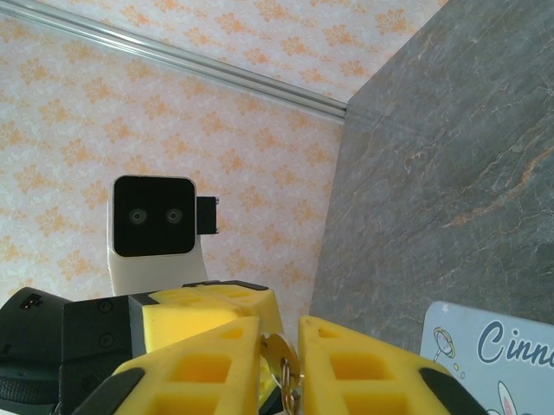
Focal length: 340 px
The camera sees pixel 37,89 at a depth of 26.7 inches.
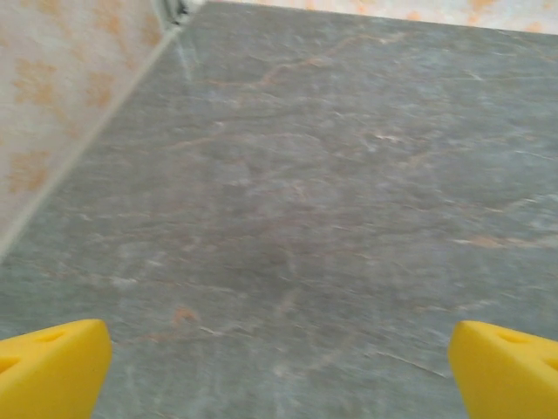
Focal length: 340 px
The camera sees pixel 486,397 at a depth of 3.1 inches.
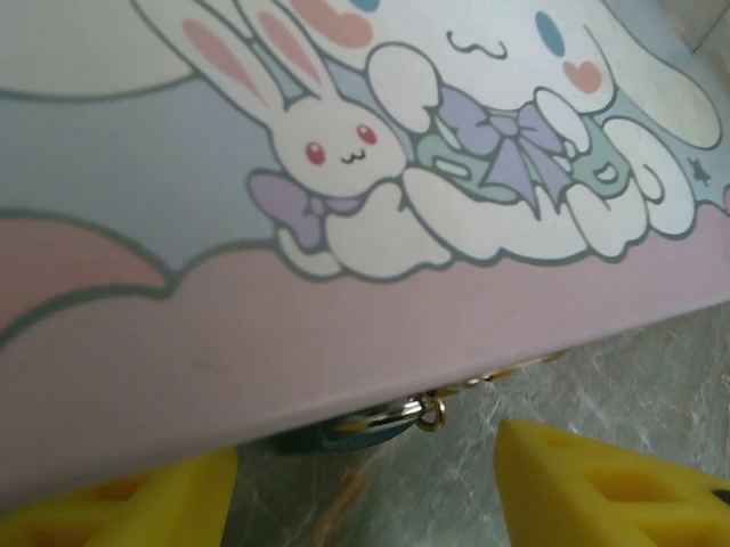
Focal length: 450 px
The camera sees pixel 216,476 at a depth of 3.2 inches.
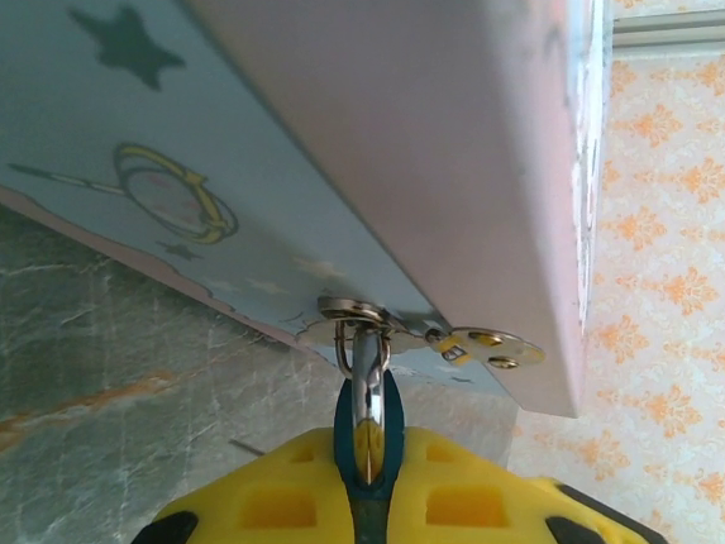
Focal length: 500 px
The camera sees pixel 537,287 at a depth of 2.5 inches.
